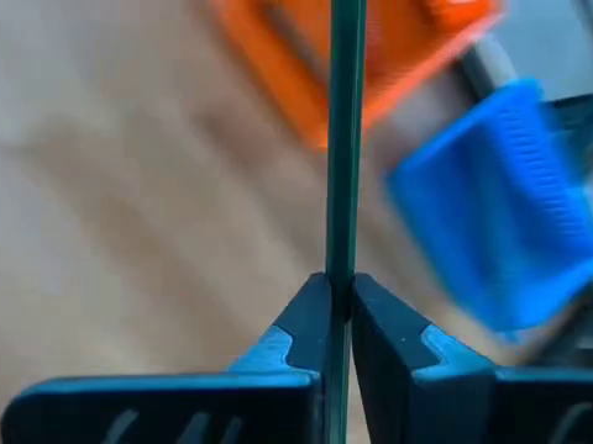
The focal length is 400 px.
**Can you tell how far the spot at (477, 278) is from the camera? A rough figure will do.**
Looks like 329 mm.

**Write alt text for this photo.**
A gripper's dark fingers meet at a long, thin green stick above a blurry tan surface with orange and blue containers.

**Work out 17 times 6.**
102

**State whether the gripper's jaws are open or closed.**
The jaws are closed, with their tips meeting at a thin stick.

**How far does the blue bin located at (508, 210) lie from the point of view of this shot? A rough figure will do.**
It's about 325 mm away.

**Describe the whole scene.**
A dark two-fingered gripper reaches in from the bottom edge, with its tips together at a long, thin dark green stick that runs up and down the view. Behind it, out of focus, are an orange container and a blue container on a light brown surface.

